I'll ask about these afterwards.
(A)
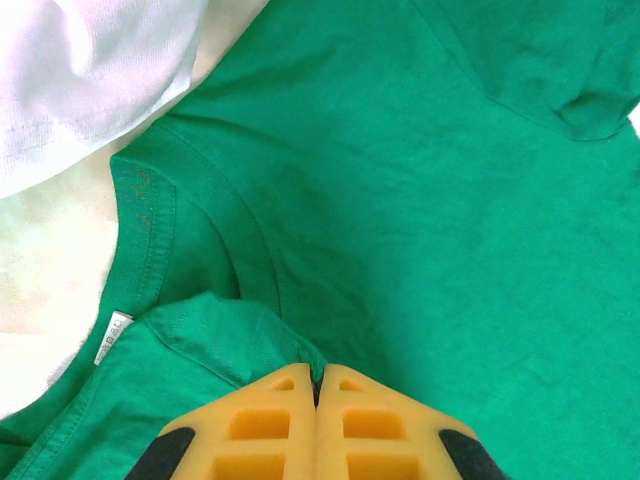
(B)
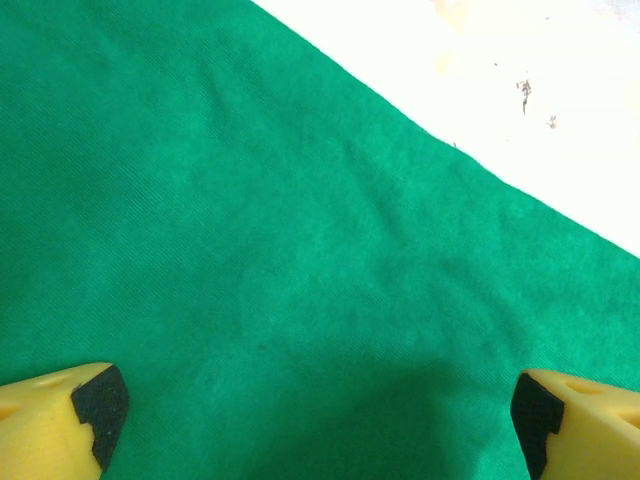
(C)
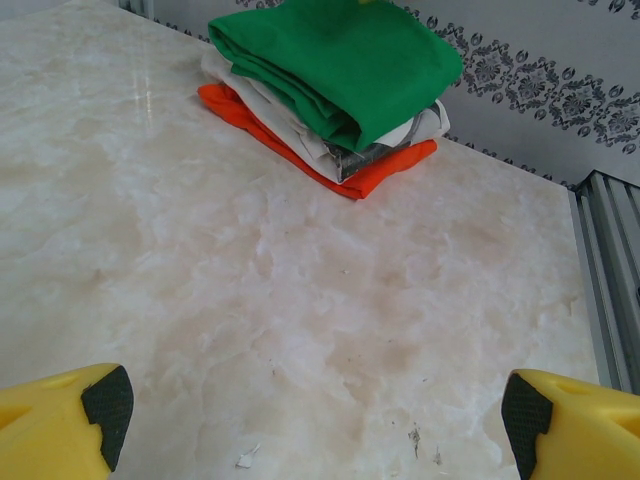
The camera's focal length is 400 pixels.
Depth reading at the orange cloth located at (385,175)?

0.386 metres

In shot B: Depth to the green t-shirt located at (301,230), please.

0.112 metres

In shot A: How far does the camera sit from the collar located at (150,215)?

0.190 metres

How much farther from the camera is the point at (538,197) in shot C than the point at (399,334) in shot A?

0.226 metres

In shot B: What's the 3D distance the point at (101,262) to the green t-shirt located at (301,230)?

0.052 metres

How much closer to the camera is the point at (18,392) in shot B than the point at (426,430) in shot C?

0.164 metres

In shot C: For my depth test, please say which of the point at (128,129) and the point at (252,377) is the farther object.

the point at (128,129)

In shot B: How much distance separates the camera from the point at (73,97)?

0.102 metres

